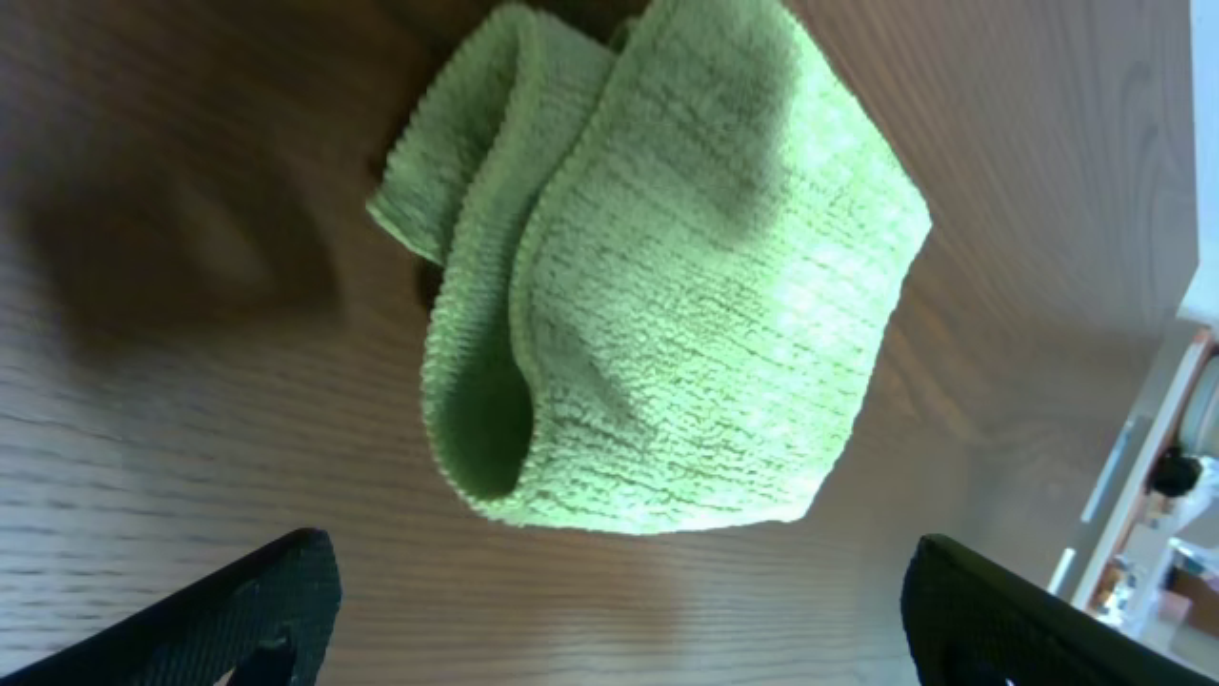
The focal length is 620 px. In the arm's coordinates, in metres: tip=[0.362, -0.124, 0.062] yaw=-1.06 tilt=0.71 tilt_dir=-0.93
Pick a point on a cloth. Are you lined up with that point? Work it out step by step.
Cloth: pixel (654, 197)
Going straight down, the gripper lands at: (507, 480)
Error right in the image ≈ 0.043 m
Error up in the image ≈ 0.047 m
Image right, in the arm's axes = (cos(yaw), sin(yaw)) = (cos(-1.06), sin(-1.06)) = (0.489, -0.872)
Image up, in the arm's axes = (-sin(yaw), cos(yaw)) = (0.872, 0.489)
Move = error right · image right + error up · image up = 0.043 · (0.489, -0.872) + 0.047 · (0.872, 0.489) = (0.062, -0.015) m
New position = tip + move = (0.362, -0.124) + (0.062, -0.015) = (0.424, -0.139) m
Distance to move = √(0.062² + (-0.015)²) = 0.064 m
Lined up (within 0.02 m)? 0.064 ≥ 0.02, so no
